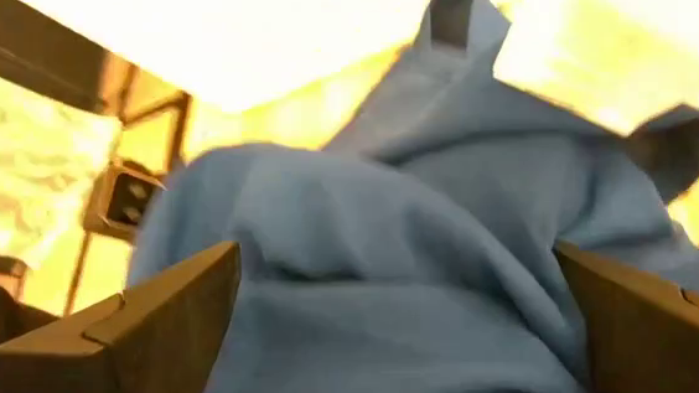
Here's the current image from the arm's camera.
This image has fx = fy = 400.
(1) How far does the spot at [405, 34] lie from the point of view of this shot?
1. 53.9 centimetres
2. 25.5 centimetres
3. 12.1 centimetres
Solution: 2. 25.5 centimetres
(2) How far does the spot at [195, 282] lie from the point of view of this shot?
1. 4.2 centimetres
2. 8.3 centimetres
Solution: 2. 8.3 centimetres
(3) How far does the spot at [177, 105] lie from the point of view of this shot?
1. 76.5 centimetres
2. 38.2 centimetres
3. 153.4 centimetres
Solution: 2. 38.2 centimetres
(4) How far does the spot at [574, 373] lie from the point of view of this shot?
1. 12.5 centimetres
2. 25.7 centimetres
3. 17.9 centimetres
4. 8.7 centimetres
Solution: 4. 8.7 centimetres
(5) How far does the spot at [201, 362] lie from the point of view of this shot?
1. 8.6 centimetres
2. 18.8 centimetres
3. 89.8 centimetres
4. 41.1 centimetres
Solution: 1. 8.6 centimetres
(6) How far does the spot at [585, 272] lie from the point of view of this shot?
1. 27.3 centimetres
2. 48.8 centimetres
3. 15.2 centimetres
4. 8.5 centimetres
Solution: 4. 8.5 centimetres
